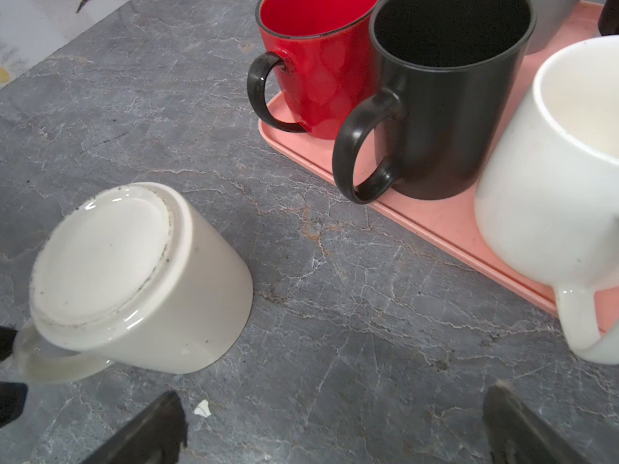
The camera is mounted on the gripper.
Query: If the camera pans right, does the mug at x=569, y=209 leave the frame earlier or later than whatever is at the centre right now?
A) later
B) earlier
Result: A
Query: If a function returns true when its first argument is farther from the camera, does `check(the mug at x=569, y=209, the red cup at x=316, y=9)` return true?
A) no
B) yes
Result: A
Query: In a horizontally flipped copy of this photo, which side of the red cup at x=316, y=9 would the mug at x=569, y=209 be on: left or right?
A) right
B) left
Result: B
